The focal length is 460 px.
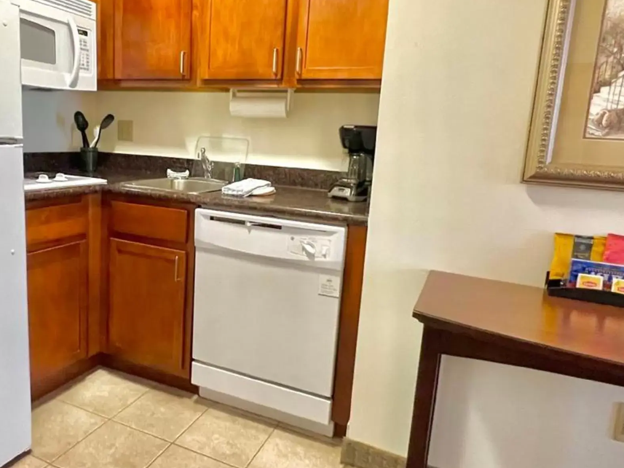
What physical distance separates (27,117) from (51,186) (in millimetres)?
785

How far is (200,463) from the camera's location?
1.68 meters

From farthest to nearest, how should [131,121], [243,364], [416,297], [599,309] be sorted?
[131,121]
[243,364]
[416,297]
[599,309]

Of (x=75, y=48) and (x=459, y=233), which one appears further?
(x=75, y=48)

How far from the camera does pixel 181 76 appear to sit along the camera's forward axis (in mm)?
2144

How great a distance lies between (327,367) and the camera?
5.96 ft

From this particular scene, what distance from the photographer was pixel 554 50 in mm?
1352

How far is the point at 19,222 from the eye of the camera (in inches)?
55.5

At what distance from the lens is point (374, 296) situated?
1.66 meters

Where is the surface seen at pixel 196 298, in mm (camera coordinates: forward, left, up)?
(1956, 516, -272)

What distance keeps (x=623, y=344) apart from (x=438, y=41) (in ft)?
3.05

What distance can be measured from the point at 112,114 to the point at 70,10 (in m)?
0.70

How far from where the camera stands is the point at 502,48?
4.62 ft

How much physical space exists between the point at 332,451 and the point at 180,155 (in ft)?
5.46

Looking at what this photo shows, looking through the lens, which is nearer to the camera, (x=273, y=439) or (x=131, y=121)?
(x=273, y=439)

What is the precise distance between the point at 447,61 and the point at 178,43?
1296mm

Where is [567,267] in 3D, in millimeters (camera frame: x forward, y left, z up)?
(1413, -682, -84)

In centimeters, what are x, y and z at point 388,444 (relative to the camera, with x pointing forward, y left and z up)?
(175, -25, -74)

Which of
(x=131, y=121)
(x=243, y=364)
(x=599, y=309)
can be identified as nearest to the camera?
(x=599, y=309)

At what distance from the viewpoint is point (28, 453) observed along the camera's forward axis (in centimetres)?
160

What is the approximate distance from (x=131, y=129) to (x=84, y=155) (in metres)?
0.31

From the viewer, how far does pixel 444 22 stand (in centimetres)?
144
